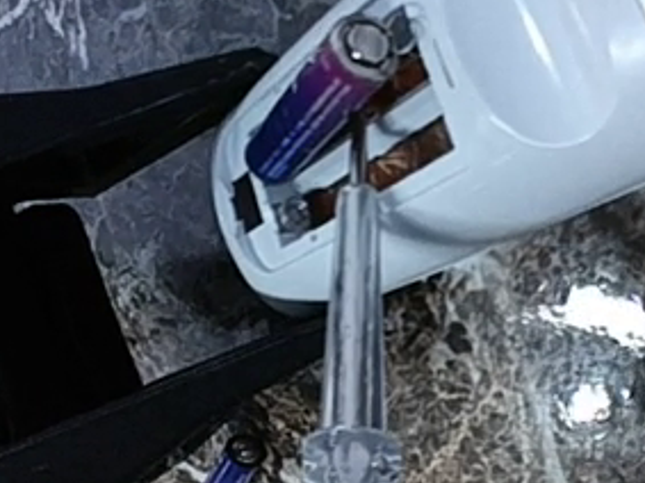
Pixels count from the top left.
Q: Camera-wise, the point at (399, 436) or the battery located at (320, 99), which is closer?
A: the battery located at (320, 99)
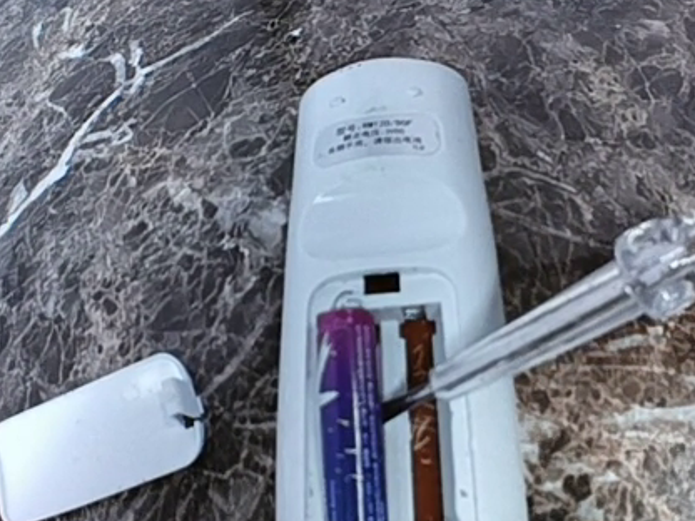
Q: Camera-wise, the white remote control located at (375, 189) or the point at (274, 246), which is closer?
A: the white remote control located at (375, 189)
